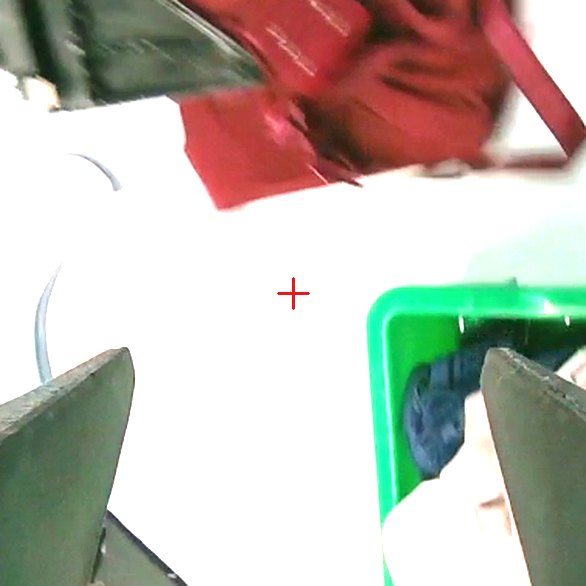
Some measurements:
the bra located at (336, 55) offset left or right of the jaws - Right 15 millimeters.
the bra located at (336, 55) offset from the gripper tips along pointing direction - 153 millimeters.
